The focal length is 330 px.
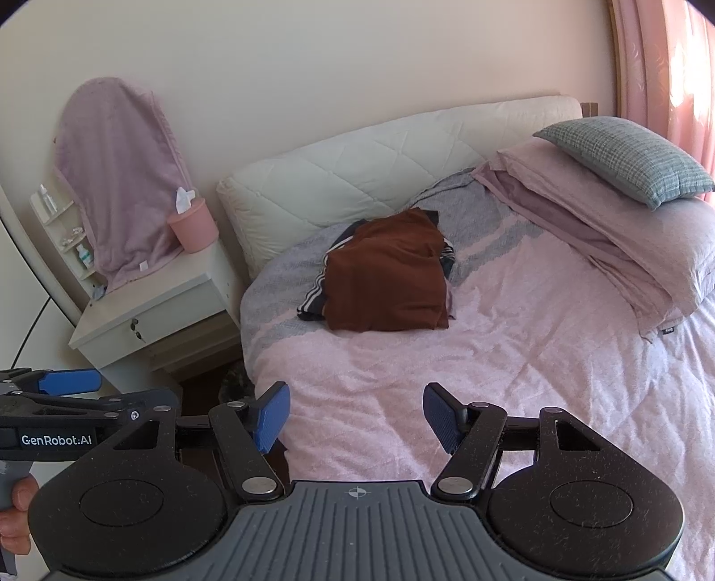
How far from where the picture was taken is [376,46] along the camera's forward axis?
888 mm

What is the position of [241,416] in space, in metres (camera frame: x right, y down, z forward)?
(-0.031, 0.032, 0.090)

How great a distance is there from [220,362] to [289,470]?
1011mm

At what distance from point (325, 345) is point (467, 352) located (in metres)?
0.264

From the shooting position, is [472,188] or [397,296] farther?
[472,188]

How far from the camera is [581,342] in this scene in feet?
1.596

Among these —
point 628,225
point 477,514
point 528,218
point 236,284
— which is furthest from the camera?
point 236,284

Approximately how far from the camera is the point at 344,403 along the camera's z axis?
0.508 metres

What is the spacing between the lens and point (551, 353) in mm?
497

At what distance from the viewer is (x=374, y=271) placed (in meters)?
0.683

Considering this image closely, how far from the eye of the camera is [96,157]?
2.575 ft

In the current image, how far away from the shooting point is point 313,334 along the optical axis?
66.3 centimetres

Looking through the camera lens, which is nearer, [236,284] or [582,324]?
[582,324]

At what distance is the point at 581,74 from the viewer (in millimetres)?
1090

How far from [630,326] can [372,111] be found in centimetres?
102.2

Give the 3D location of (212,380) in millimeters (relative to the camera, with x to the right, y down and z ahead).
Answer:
(-632, 354, 1441)

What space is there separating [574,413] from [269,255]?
0.932m

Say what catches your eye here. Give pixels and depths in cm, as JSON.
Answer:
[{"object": "folded rust-brown garment", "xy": [386, 284], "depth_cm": 66.4}, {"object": "pink bed", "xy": [514, 366], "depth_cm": 49.2}]
